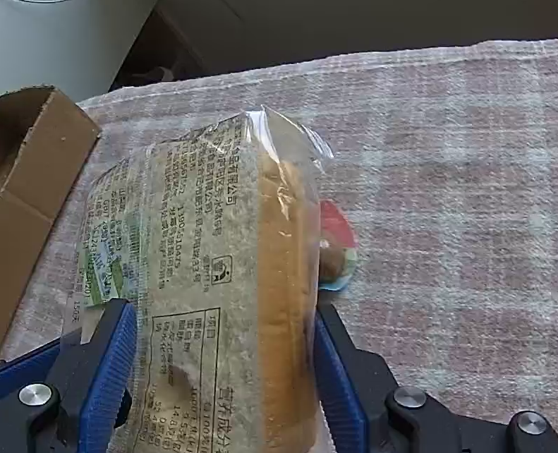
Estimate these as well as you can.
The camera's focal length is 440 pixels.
Q1. At what distance from the camera does the surface at (x=7, y=16) appear?
A1. 45.9 centimeters.

Q2. Say the depth of the surface at (x=271, y=355).
A2. 10.2 centimeters.

Q3. The surface at (x=453, y=102) is how far from the camera?
A3. 23.5 centimeters.

Q4. Range to the surface at (x=94, y=125)?
A4. 35.7 centimeters.

Q5. How far away from the viewer does the surface at (x=57, y=446) sit?
A5. 6.3 centimeters.

Q6. Depth reading at the surface at (x=500, y=134)?
A6. 21.5 centimeters.

Q7. How far off is the surface at (x=3, y=311) from whoever took this picture?
A7. 29.1 centimeters.

